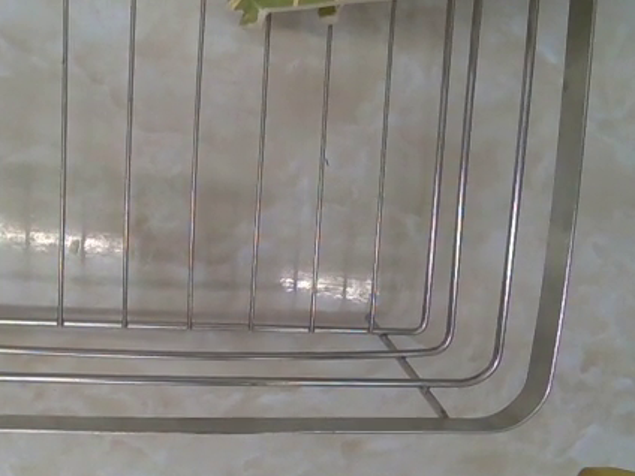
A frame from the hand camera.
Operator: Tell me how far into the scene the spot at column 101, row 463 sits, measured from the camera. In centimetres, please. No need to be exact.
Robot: 29
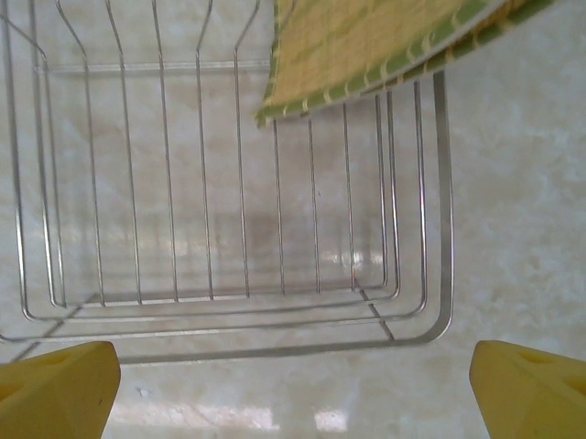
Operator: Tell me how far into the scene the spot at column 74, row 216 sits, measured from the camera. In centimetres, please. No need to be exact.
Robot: 32
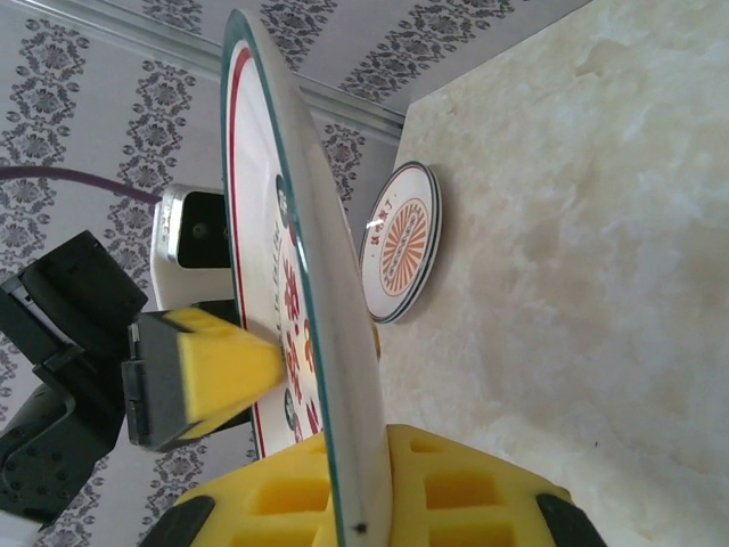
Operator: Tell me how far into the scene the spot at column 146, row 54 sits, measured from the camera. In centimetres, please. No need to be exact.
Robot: 60
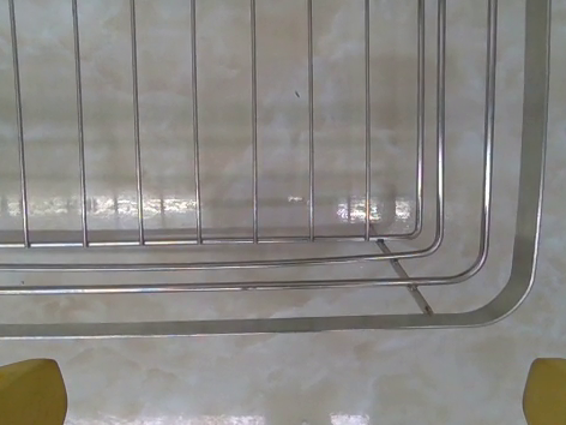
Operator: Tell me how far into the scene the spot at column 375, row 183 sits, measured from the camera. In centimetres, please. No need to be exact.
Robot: 28
